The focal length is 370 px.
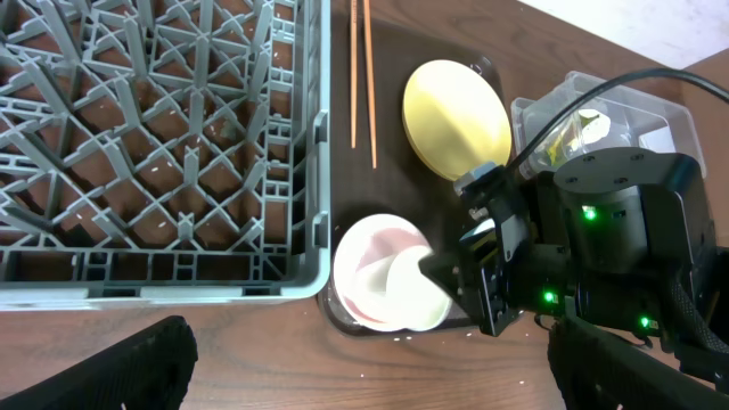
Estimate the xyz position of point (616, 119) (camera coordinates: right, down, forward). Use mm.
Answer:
(460, -160, 676)

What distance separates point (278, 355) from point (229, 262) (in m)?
0.10

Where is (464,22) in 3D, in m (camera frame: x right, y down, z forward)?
(0.155, -0.294, 0.588)

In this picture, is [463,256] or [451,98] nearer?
[463,256]

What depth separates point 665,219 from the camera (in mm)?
191

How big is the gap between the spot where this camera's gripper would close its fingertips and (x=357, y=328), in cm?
32.5

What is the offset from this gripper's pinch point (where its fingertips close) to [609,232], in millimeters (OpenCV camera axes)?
(139, -18, 113)

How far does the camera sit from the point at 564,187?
219mm

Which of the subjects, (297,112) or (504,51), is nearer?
(297,112)

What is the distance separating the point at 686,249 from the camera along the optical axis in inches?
7.52

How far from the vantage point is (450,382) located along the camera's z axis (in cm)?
44.2

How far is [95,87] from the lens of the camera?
33.2 cm

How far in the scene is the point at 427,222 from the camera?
0.47 meters

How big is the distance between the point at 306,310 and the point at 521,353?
1.002 ft

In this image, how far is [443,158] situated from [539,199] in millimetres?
150

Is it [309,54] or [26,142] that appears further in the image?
[309,54]

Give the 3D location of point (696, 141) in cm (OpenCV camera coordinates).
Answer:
(57.6, -11.2, 64.0)

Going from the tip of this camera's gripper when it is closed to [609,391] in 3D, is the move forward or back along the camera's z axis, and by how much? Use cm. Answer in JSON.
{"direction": "back", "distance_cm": 2.1}

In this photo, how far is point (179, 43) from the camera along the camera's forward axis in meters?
0.38

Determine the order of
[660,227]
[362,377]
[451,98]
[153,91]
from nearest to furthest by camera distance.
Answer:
[660,227] < [153,91] < [362,377] < [451,98]

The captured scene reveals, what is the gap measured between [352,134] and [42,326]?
1.126ft

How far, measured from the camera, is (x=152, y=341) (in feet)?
0.27

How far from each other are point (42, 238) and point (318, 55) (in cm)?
28.1

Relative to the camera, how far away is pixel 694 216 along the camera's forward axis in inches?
7.56

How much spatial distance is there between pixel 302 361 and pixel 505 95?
492 millimetres

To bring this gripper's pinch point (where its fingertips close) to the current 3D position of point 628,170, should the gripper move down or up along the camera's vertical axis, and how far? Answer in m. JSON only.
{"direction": "up", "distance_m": 0.054}

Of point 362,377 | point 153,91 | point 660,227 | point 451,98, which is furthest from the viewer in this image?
point 451,98
